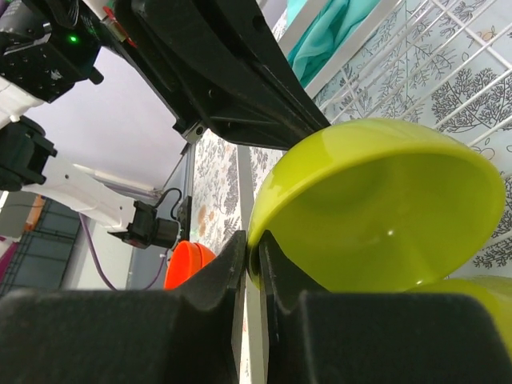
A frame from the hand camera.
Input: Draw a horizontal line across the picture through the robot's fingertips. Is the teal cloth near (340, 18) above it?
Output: Yes.
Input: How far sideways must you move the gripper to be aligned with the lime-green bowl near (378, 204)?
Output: Probably 7.1 cm right.
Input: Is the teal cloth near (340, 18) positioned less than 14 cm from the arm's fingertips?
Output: No
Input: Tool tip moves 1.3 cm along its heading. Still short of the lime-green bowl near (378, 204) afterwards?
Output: Yes
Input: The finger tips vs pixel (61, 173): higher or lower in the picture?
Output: The finger tips are lower in the picture.
